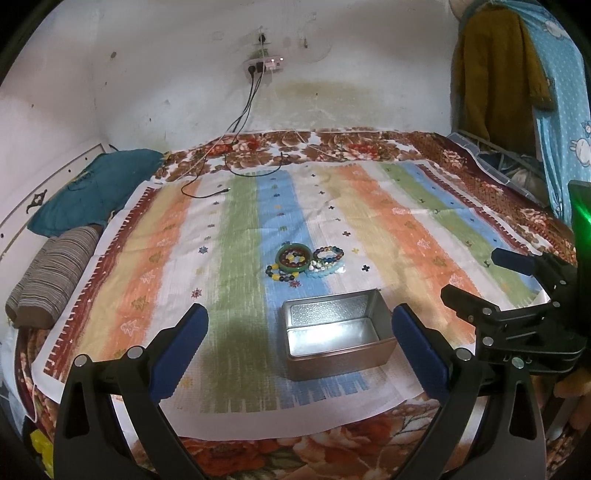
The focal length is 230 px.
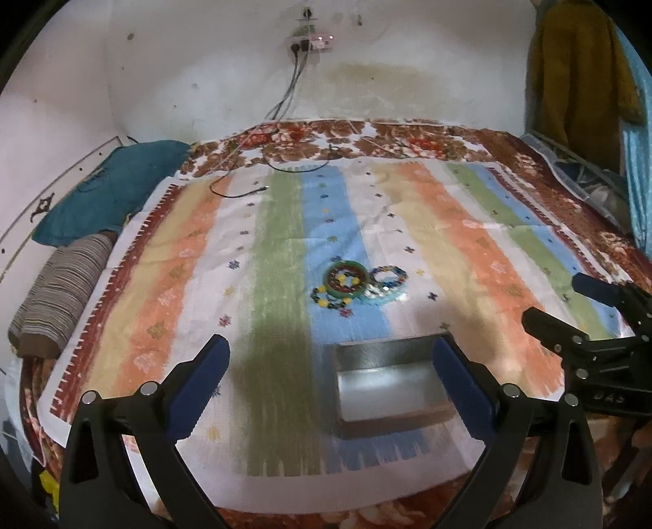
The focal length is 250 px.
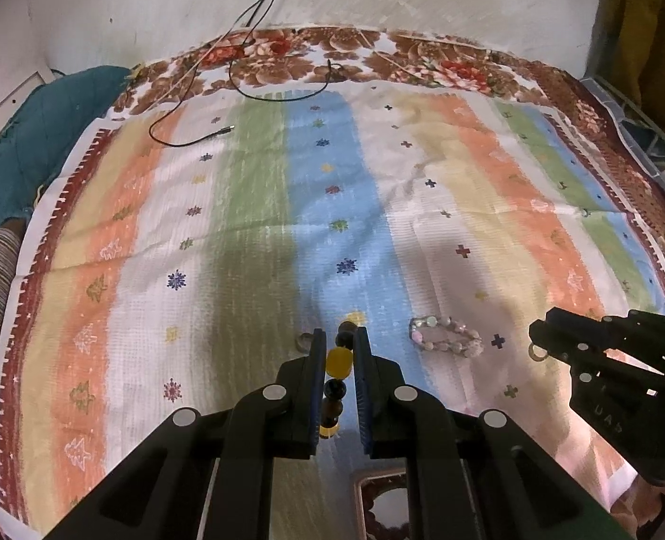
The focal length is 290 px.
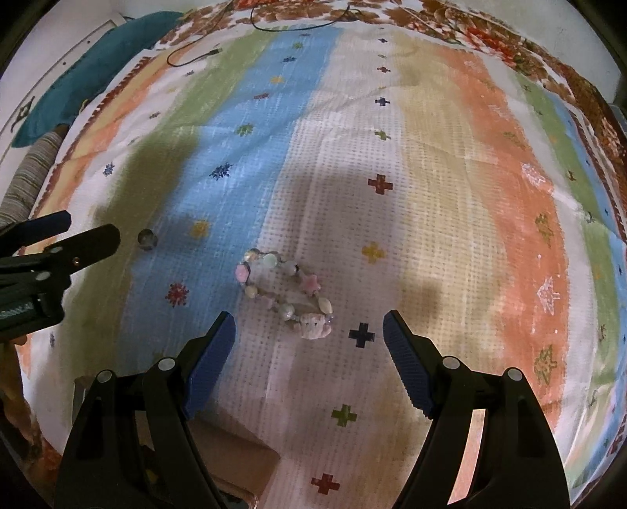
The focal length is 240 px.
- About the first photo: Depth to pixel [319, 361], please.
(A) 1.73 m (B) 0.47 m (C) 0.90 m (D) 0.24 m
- D
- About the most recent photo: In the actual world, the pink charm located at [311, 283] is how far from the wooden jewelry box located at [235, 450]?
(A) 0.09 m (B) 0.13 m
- B
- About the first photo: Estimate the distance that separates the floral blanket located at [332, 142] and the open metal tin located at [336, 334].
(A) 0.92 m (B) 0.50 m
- A
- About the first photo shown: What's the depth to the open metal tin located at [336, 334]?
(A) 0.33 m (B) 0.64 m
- A
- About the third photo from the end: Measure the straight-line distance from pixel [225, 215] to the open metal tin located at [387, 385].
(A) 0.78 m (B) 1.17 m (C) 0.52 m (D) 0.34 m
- C
